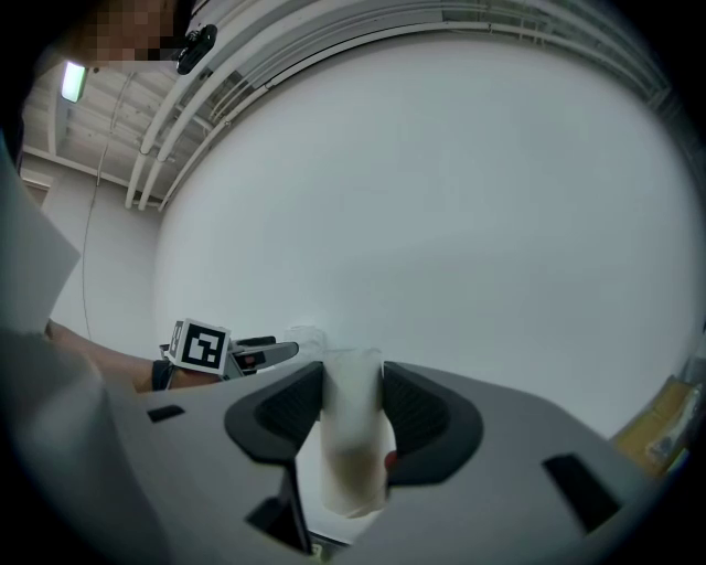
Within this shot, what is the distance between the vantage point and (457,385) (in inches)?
2.42

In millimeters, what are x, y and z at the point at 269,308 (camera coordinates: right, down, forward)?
(-215, 78, 400)

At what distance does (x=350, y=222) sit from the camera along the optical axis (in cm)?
34.2

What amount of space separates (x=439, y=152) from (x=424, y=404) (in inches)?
16.97

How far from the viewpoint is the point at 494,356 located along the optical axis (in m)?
0.224

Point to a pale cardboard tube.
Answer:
(351, 443)

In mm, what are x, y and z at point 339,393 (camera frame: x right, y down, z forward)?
(-9, 76, 97)

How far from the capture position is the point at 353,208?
0.343m

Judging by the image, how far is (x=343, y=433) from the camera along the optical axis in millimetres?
90

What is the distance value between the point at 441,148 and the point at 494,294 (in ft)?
1.059

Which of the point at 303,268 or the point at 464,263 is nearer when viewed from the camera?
the point at 464,263

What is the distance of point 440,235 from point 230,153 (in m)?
1.058

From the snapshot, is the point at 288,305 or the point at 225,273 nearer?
the point at 288,305

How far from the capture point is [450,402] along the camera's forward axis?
5.1cm

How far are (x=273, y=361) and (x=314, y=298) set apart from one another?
15.6 cm

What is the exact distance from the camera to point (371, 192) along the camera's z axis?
332mm

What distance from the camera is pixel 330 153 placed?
38.6 cm

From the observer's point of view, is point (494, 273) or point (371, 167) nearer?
point (494, 273)
